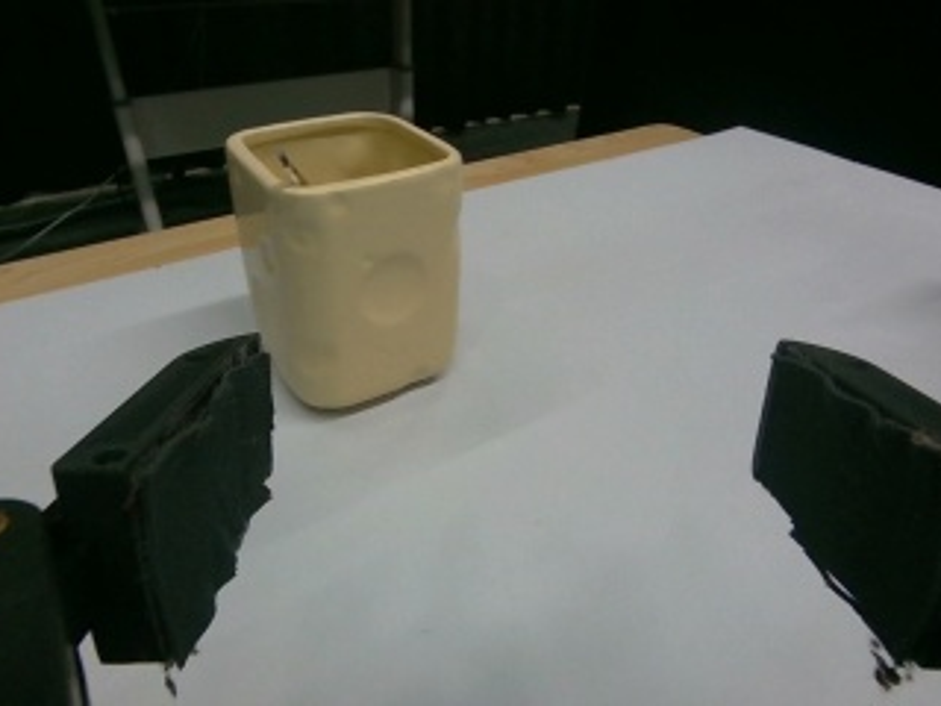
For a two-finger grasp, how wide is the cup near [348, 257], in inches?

3.8 inches.

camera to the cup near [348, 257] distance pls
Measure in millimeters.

247 millimeters.

